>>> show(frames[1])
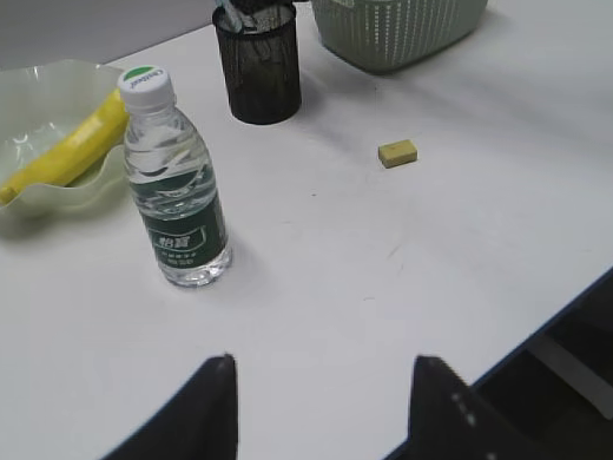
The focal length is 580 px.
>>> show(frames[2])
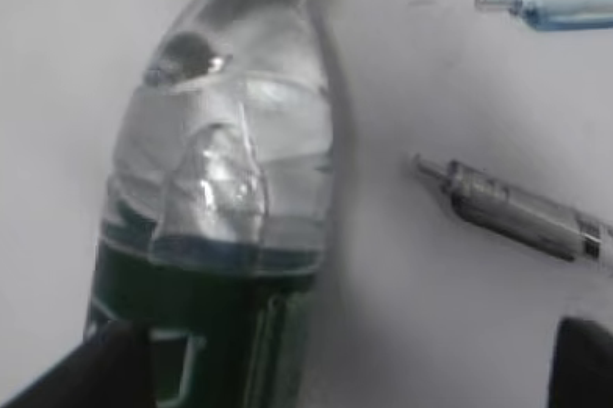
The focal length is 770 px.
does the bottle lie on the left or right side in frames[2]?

left

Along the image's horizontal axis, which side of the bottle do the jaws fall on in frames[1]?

right

